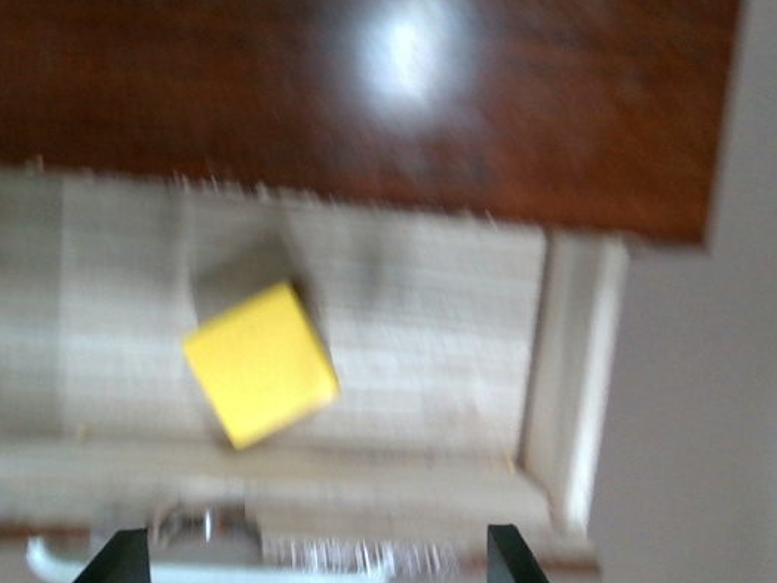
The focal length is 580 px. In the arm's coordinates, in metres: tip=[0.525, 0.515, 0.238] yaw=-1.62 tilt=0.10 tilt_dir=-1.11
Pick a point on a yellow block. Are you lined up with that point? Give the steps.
Yellow block: at (258, 361)
Spot straight below the gripper: (310, 427)
Error right in the picture ≈ -0.024 m
Error up in the picture ≈ 0.038 m
Picture right, in the arm's axes = (cos(yaw), sin(yaw)) = (cos(-1.62), sin(-1.62)) = (-0.049, -0.999)
Picture up, in the arm's axes = (-sin(yaw), cos(yaw)) = (0.999, -0.049)
Move = error right × picture right + error up × picture up = -0.024 × (-0.049, -0.999) + 0.038 × (0.999, -0.049) = (0.039, 0.022) m
Goal = tip + move = (0.525, 0.515) + (0.039, 0.022) = (0.564, 0.537) m
Distance to move = √(0.039² + 0.022²) = 0.045 m
Lined up (within 0.02 m)? 0.045 ≥ 0.02, so no
